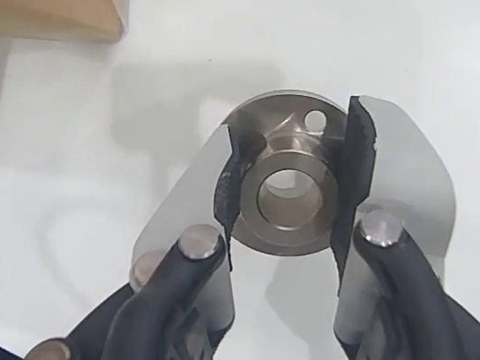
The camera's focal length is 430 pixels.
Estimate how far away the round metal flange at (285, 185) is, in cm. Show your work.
Actual size ≈ 4.7 cm
Endpoints: (285, 91), (285, 255)
Size in the image = 255 - 91 = 164 px
Depth = focal length * actual size / size in the image = 430 * 4.7 / 164 = 12.3 cm
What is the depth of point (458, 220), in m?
0.156
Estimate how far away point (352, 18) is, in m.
0.159
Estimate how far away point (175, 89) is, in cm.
17.7
